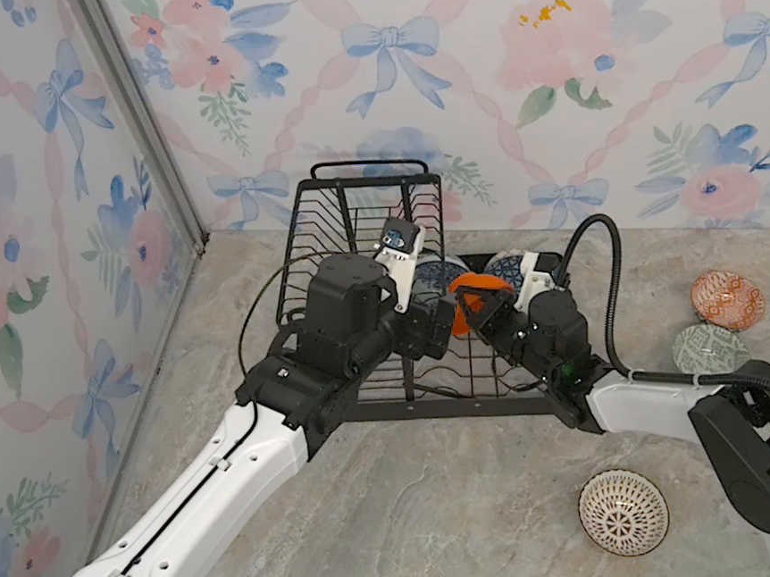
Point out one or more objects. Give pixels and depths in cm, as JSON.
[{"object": "red patterned bowl", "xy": [727, 299], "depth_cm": 111.4}]
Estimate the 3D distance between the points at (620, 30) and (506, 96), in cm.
19.3
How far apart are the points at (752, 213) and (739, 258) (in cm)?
9.8
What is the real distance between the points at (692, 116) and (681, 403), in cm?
61.8
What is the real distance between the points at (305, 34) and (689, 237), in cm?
74.1
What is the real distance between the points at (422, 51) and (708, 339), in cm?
61.9
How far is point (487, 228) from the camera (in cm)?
123.4
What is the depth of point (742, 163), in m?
1.147
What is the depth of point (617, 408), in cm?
71.8
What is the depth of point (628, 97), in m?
1.048
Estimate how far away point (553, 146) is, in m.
1.117
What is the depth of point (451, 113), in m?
1.071
